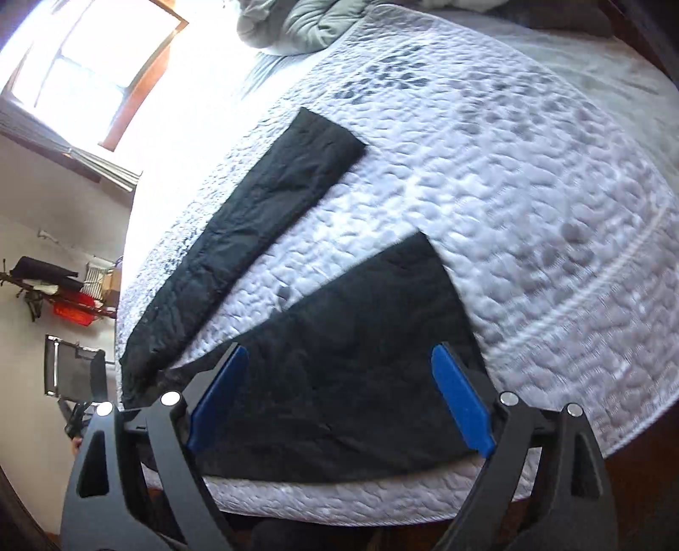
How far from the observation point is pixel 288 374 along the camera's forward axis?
270mm

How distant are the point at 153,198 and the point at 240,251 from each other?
38.34 inches

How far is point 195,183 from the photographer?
0.665 metres

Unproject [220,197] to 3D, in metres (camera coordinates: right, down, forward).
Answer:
(-0.267, -0.178, 0.514)

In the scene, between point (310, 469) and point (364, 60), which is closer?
point (310, 469)

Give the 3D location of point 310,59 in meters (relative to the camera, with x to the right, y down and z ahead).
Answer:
(-0.084, -0.584, 0.512)

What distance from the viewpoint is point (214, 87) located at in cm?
100.7

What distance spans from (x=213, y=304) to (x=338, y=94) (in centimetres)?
42.1

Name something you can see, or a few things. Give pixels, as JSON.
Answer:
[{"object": "bright window", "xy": [85, 68]}]

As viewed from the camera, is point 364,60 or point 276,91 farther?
point 276,91

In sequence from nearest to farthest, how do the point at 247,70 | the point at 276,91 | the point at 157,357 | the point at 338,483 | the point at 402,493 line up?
1. the point at 402,493
2. the point at 338,483
3. the point at 157,357
4. the point at 276,91
5. the point at 247,70

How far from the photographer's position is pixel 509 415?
0.062m

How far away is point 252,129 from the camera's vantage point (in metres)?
0.538

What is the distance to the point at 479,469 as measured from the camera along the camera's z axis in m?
0.162

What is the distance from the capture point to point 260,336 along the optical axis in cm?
30.3

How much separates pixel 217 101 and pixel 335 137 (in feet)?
3.129

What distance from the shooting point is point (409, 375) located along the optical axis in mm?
208

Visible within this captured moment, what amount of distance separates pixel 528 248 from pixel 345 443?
25.2cm
